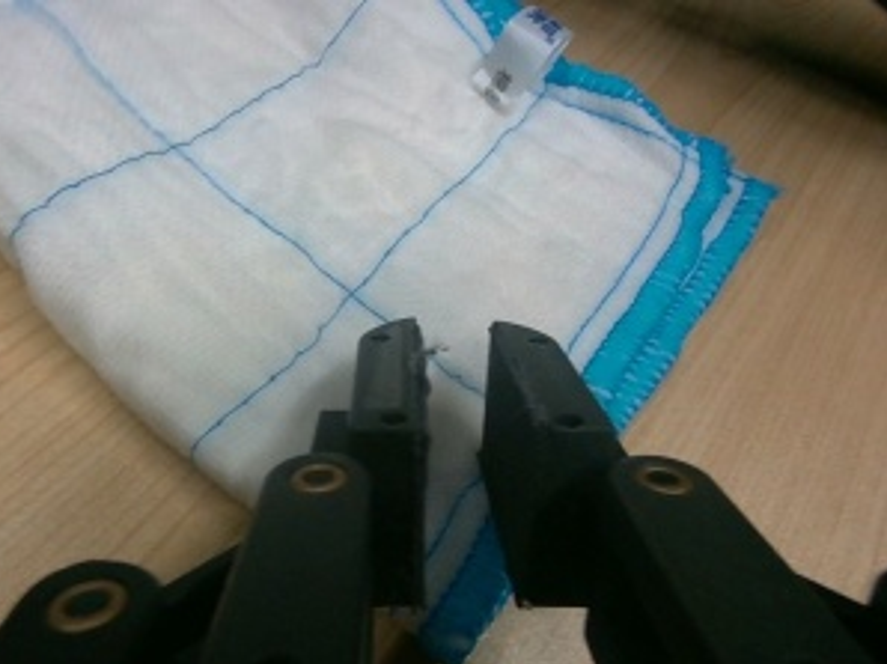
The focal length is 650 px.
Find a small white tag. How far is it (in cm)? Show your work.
Location: (534, 37)
Endpoints: (494, 41), (543, 76)
Apparent span = √((543 - 494)² + (76 - 41)²) = 60 px
Physical span ≈ 1.7 cm
Distance from the camera = focal length × physical span / apparent span = 650 × 1.7 / 60 = 18.4 cm
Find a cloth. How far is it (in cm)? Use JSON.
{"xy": [242, 171], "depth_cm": 15.5}
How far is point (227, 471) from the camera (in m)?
0.114
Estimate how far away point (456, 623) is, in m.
0.100
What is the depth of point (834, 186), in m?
0.206
